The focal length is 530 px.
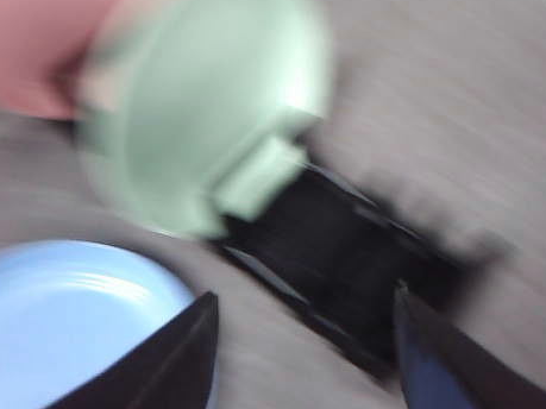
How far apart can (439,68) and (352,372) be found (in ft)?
1.032

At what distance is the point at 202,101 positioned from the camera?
1.232ft

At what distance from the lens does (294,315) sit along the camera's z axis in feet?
1.347

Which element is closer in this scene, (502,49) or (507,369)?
(507,369)

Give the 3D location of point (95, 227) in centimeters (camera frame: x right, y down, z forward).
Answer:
(-13.9, 1.8, 43.3)

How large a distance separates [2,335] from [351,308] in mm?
244

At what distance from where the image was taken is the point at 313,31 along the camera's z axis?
40.9 centimetres

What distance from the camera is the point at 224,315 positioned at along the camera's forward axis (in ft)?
1.340

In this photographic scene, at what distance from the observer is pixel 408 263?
40.0 centimetres

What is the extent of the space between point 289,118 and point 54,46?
0.191 metres

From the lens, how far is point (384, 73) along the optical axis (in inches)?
20.63

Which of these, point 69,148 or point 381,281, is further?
point 69,148

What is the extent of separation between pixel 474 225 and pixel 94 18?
360 millimetres

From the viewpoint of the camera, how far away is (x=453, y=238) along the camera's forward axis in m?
0.448

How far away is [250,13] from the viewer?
369 millimetres

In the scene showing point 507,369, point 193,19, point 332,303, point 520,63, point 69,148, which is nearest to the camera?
point 507,369

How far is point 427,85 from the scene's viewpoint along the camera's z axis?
521 millimetres

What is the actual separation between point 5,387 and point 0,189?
0.153 m

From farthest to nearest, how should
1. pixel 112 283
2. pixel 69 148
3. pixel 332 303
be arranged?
pixel 69 148 > pixel 112 283 > pixel 332 303

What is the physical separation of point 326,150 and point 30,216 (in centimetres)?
24.8

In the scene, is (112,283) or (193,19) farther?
(112,283)

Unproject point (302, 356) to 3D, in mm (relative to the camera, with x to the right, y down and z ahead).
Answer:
(22, 111, 399)

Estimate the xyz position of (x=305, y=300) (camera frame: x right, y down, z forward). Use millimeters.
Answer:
(23, 69, 389)
